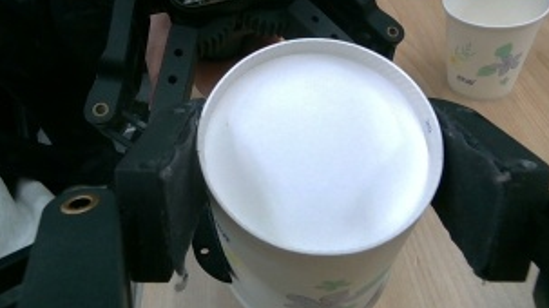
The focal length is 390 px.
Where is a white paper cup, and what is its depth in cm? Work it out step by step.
Position in the image: (321, 140)
Endpoints: (207, 182), (437, 182)
Size in the image = 437 - 207 = 230 px
Physical size ≈ 4.6 cm
Depth = focal length · physical size / size in the image = 390 · 4.6 / 230 = 7.8 cm
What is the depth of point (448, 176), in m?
0.083
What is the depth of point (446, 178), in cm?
8.4
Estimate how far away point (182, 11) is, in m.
0.144
